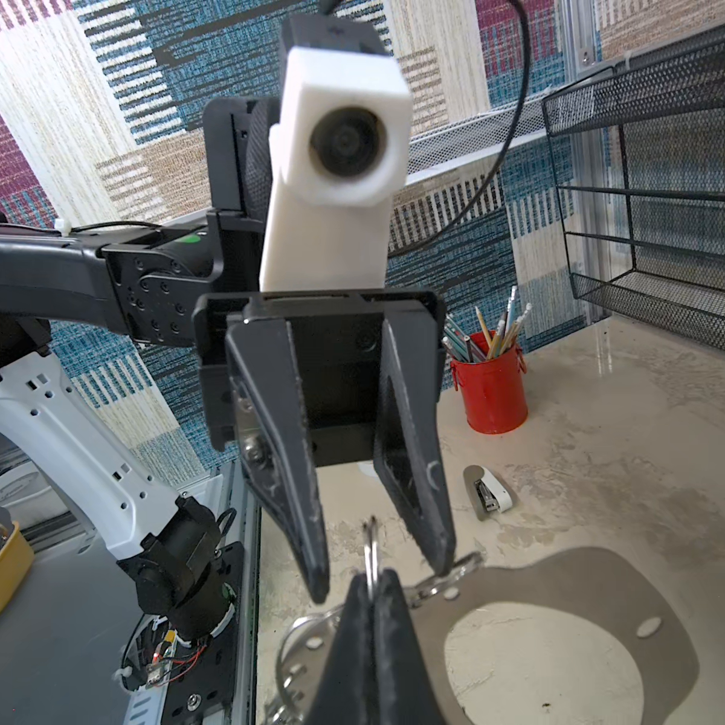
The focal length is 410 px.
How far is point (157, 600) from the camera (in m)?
0.42
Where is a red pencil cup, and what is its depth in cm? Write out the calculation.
Location: (490, 383)
Edge pixels: (463, 399), (522, 385)
Span in the image = sqrt((522 - 463)^2 + (399 - 385)^2) = 61 px
True span: about 8.4 cm
Depth = focal length * true span / span in the image = 410 * 8.4 / 61 = 56.5 cm
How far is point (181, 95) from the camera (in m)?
0.57
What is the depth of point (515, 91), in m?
0.67
